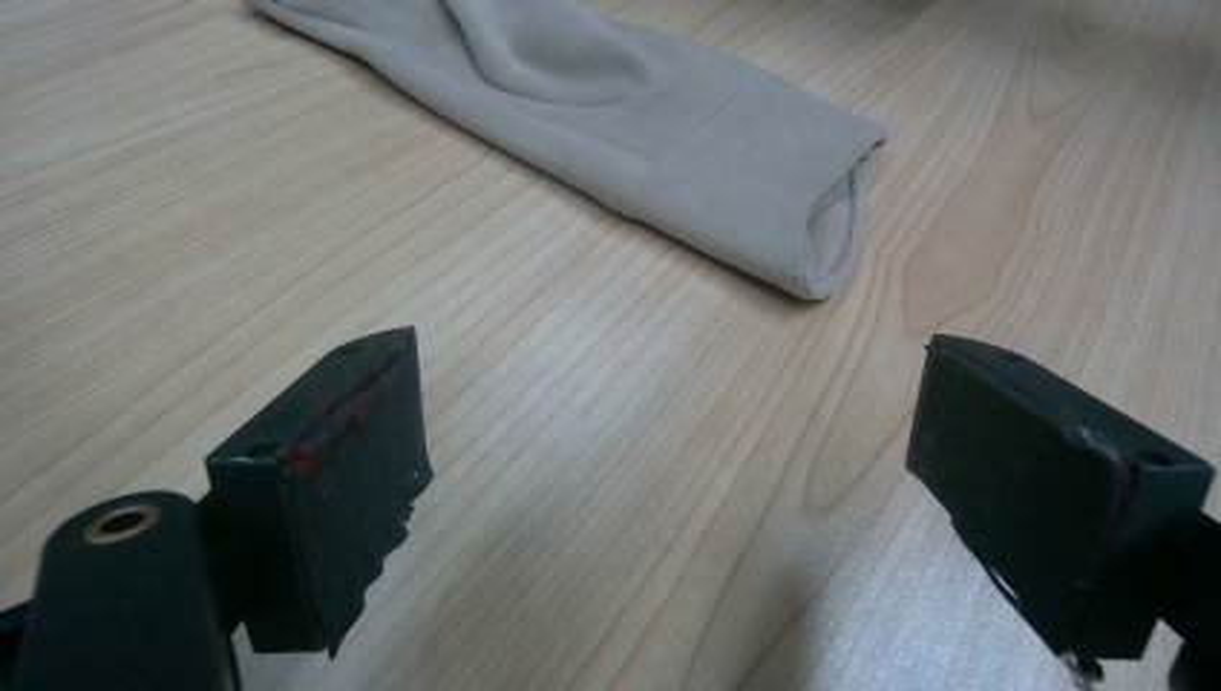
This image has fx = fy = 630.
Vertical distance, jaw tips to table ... 2 cm
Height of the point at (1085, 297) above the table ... 0 cm
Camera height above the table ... 11 cm
